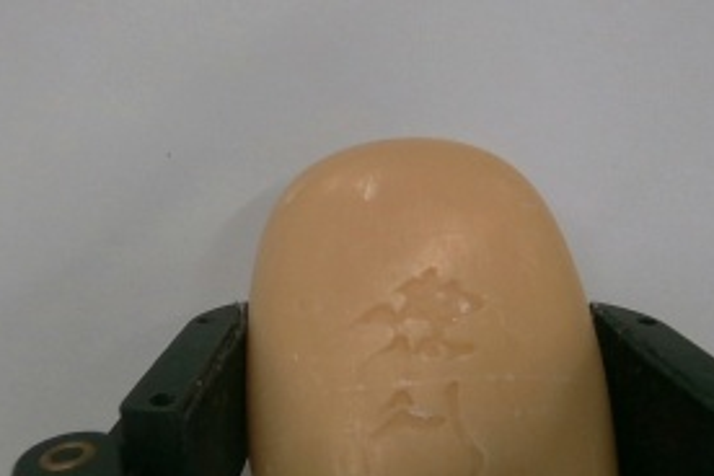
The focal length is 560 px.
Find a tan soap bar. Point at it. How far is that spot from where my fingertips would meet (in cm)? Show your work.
Where the fingertips would meet: pixel (407, 348), depth ≈ 11.4 cm
Tan soap bar: pixel (433, 446), depth ≈ 7.3 cm
Ahead = object depth - fingertip depth = 7.3 - 11.4 = -4.1 cm
Right of the fingertips ≈ 0.0 cm
Down from the fingertips ≈ 1.0 cm
Straight-line distance = sqrt(ahead^2 + right^2 + down^2) = sqrt((-4.1)^2 + 0.0^2 + 1.0^2) = 4.2 cm
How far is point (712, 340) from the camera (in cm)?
11.6
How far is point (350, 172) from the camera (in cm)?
9.1
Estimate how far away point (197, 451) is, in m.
0.070
